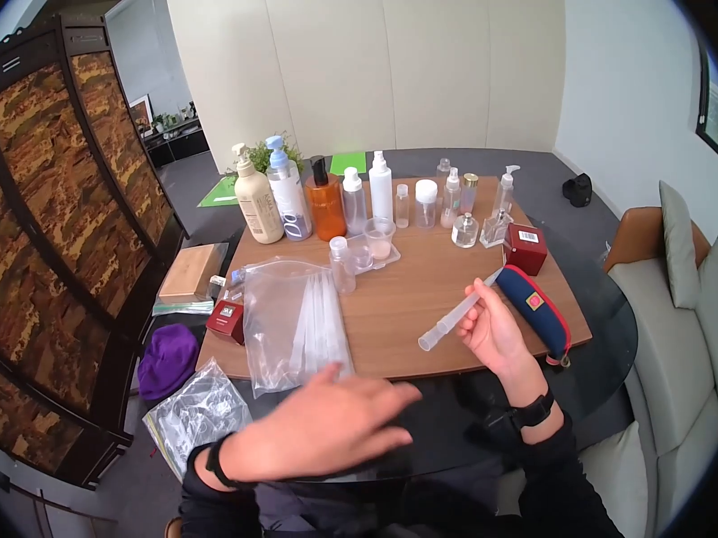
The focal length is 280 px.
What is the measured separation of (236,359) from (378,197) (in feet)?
1.38

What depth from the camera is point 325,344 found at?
41.7 cm

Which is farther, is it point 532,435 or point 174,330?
point 174,330

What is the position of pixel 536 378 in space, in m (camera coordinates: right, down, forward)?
(0.225, 0.139, 0.276)

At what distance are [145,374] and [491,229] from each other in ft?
2.47

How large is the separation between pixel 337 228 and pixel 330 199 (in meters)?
0.07

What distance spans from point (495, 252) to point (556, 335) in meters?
0.23

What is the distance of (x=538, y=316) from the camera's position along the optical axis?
38.9 cm

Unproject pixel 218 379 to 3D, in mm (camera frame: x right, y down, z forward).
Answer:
(-234, 189, 394)

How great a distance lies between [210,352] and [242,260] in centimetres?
23.4

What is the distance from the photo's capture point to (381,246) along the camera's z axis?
55.4 centimetres

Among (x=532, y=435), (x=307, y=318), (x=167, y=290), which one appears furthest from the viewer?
(x=167, y=290)

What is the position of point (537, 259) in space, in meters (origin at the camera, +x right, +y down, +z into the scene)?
(0.347, -0.015, 0.454)

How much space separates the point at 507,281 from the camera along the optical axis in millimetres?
443

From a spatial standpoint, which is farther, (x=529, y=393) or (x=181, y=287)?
(x=181, y=287)

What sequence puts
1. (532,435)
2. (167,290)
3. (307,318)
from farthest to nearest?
1. (167,290)
2. (307,318)
3. (532,435)

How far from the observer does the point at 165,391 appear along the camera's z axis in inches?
15.07

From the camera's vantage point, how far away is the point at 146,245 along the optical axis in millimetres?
1185

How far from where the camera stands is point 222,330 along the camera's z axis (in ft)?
1.36

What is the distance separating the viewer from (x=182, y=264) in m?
0.55

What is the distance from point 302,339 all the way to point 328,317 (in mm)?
62

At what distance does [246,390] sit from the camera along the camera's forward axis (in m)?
0.40
